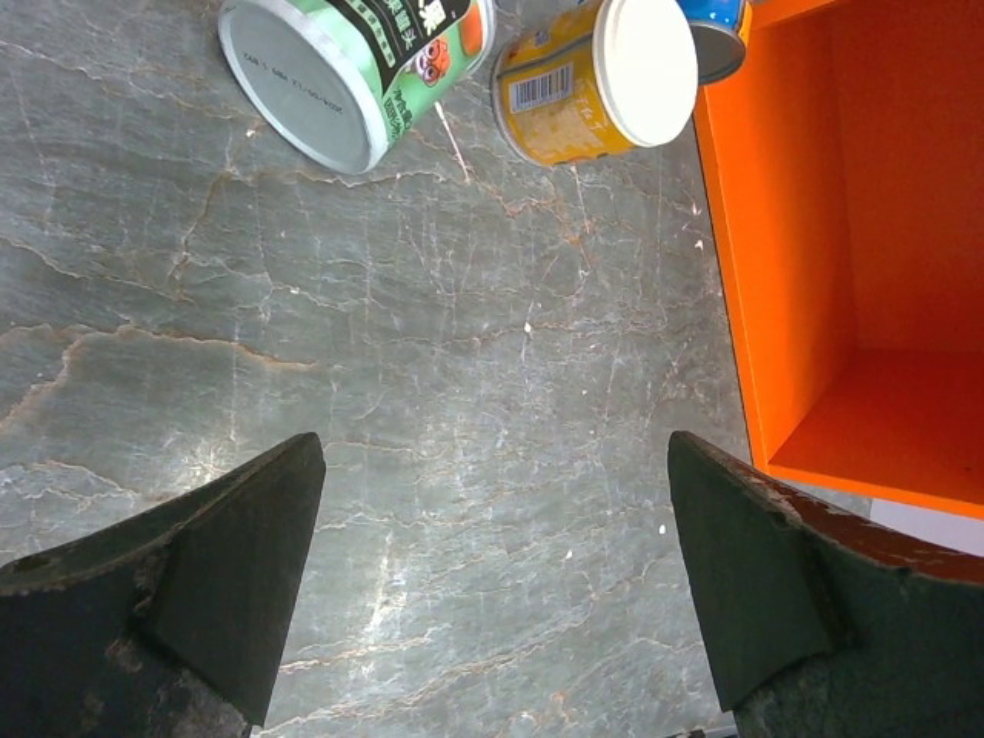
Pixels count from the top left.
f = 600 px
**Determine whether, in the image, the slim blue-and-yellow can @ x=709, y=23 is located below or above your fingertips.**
The slim blue-and-yellow can @ x=709, y=23 appears above the fingertips in the image.

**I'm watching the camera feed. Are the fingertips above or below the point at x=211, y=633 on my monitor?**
The fingertips appear above the point at x=211, y=633 in the image.

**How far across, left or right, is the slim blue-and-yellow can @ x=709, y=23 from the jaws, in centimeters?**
Roughly 11.3 cm to the right.

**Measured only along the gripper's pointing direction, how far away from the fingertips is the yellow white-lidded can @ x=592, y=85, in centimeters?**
Approximately 16.7 cm.

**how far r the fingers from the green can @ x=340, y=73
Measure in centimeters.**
Something like 11.7 cm.

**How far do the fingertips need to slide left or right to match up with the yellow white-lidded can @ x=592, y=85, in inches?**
From here, 1.6 in to the right.

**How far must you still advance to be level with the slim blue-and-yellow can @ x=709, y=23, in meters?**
It's 0.254 m.

